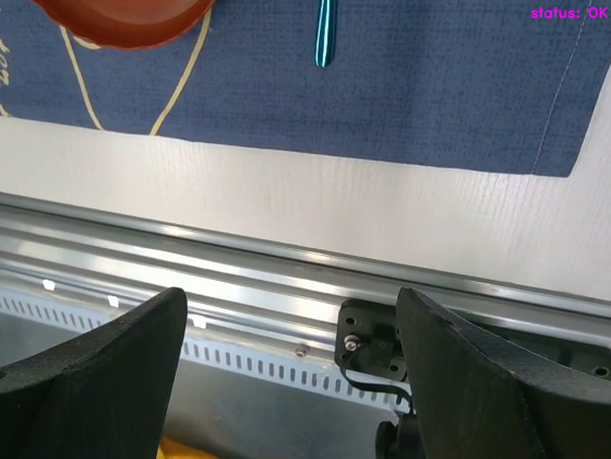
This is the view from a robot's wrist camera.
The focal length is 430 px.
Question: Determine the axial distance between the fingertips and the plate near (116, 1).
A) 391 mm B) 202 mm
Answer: B) 202 mm

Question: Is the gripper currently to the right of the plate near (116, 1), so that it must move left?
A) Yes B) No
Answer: A) Yes

